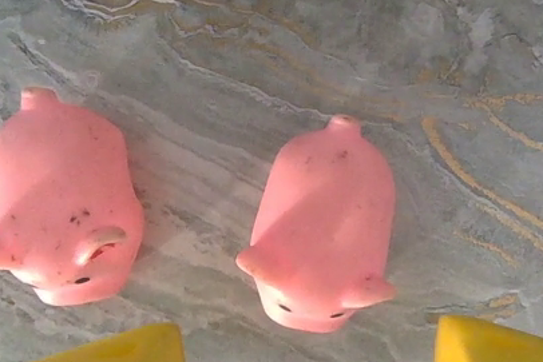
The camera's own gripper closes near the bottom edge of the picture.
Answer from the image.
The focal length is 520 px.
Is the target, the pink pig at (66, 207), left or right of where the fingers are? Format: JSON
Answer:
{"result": "left"}
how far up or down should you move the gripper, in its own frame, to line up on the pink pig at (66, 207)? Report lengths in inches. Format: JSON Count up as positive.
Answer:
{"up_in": 0.5}
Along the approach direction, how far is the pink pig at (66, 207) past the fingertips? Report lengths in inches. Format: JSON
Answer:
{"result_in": 1.0}
